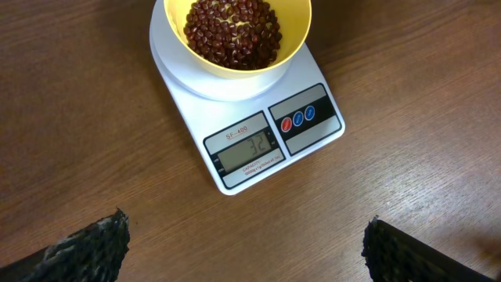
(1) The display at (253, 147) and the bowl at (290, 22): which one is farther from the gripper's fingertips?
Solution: The bowl.
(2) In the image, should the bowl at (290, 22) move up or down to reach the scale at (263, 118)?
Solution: Down.
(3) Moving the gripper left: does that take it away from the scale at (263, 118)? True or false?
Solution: True.
